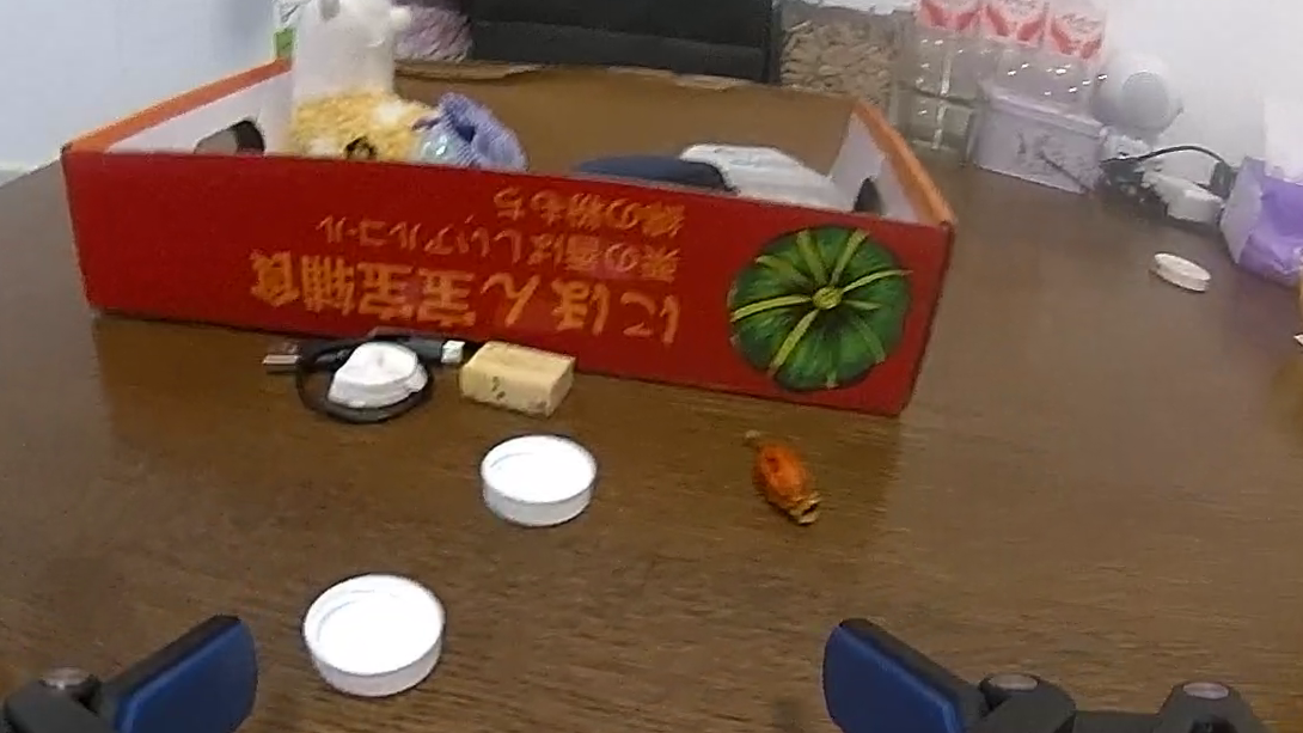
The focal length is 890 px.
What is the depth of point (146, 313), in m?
0.336
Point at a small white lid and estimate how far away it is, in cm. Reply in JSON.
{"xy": [539, 482], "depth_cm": 24.1}
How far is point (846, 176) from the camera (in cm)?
42.8
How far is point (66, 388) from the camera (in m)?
0.291
